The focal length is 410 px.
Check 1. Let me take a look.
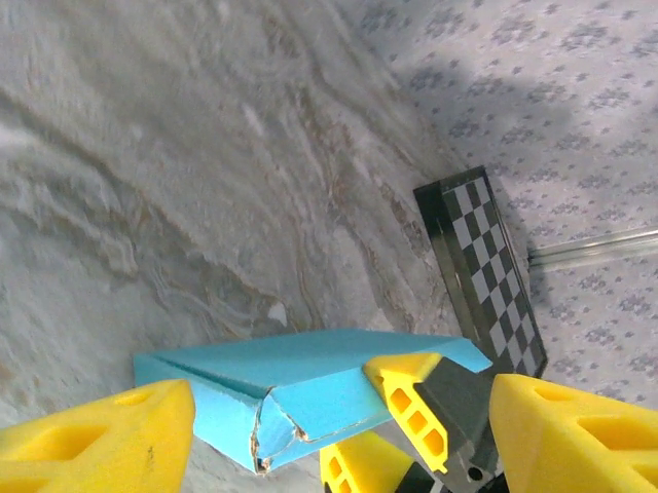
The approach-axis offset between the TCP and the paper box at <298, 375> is 8.4 centimetres.
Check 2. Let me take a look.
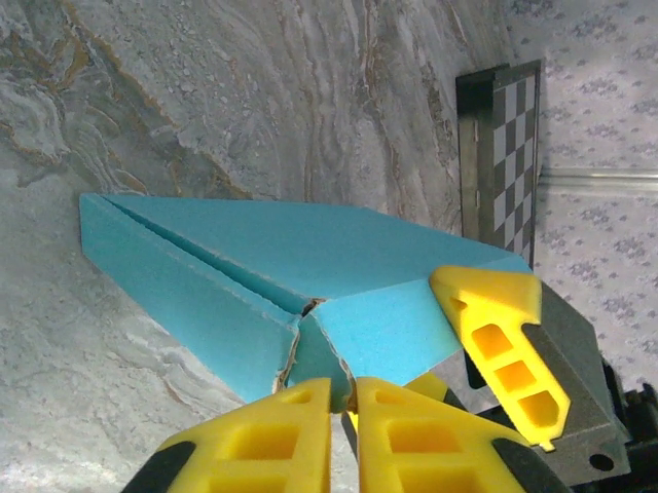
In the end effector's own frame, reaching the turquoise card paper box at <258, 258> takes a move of 2.5 centimetres to the left, 1.5 centimetres up and 4.2 centimetres forward.
